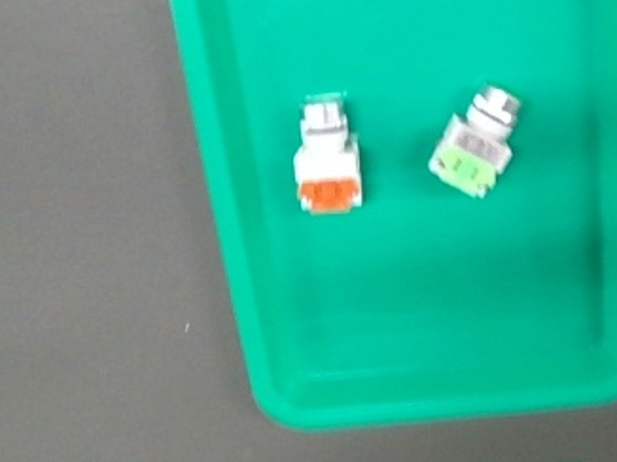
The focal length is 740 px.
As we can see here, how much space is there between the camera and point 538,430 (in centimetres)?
50.9

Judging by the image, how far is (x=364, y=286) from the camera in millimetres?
488

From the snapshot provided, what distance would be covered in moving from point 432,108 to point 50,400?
343 mm

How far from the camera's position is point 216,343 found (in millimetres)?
517

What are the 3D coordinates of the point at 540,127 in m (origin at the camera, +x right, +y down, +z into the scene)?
(0.142, -0.063, 0.439)

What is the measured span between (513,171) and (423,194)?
5.9 centimetres

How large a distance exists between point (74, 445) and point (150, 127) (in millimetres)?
251

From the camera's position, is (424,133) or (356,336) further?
(356,336)

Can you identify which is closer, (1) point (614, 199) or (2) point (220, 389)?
(1) point (614, 199)

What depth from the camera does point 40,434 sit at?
0.560 m

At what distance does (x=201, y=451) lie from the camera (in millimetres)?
548

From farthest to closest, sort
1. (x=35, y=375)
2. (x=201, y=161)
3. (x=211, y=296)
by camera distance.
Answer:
(x=35, y=375) → (x=211, y=296) → (x=201, y=161)

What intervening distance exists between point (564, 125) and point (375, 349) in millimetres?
194

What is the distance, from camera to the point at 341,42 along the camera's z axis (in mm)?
438

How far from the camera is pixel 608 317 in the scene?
18.35 inches

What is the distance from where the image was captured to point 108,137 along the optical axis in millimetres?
476

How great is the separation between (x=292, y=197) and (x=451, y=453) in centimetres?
22.1

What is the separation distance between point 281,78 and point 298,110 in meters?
0.022

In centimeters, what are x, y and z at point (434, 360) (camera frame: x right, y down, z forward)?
(8.7, 8.9, 49.9)

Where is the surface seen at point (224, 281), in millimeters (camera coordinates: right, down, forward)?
(-55, 34, 500)

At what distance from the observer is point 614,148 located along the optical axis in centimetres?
42.3

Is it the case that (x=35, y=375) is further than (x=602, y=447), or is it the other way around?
(x=35, y=375)

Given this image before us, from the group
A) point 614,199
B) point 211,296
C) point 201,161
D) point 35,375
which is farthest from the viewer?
point 35,375
